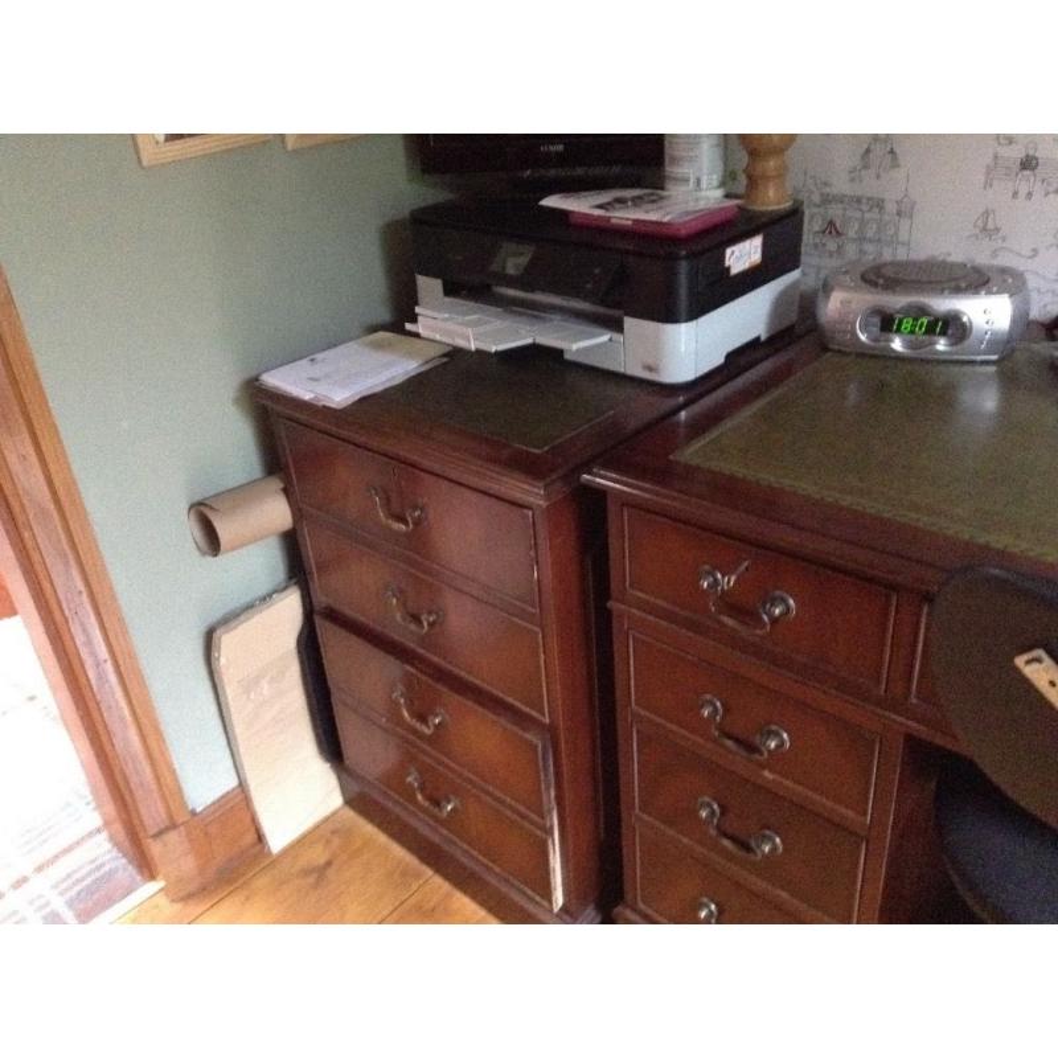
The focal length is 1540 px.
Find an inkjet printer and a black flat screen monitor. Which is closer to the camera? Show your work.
Inkjet printer: at (603, 286), depth ≈ 206.7 cm
Black flat screen monitor: at (540, 154), depth ≈ 231.0 cm
Depths: 206.7 < 231.0
Answer: inkjet printer
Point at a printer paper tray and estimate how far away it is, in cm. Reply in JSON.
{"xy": [503, 327], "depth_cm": 216.9}
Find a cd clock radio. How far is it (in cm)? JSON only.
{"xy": [925, 308], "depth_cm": 203.7}
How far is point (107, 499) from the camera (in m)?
2.238
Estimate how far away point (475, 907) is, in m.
2.511
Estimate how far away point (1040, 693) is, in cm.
152.4
